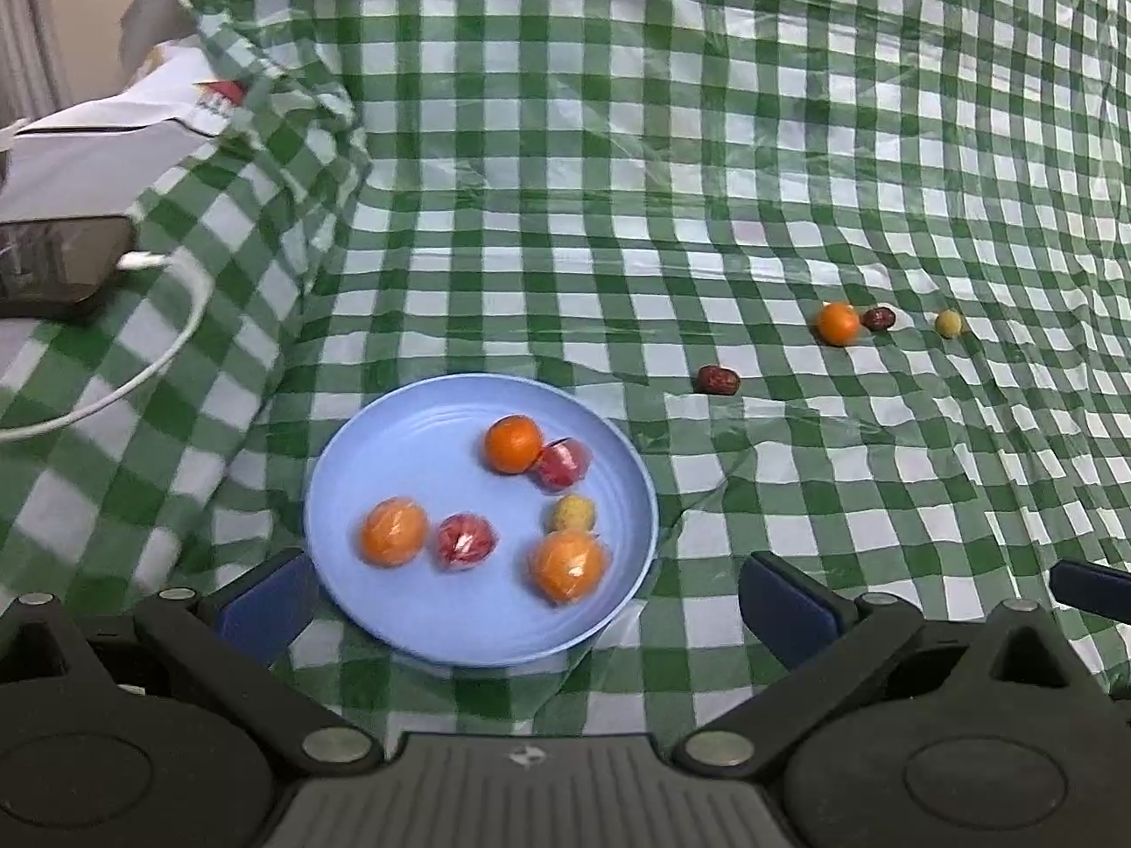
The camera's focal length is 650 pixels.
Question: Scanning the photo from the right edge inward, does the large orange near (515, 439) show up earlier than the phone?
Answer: yes

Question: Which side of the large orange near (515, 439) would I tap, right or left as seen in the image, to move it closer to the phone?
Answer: right

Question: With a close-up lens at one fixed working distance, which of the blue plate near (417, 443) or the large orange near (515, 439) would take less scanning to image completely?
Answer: the large orange

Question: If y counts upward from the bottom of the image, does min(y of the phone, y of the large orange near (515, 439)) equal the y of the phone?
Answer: no

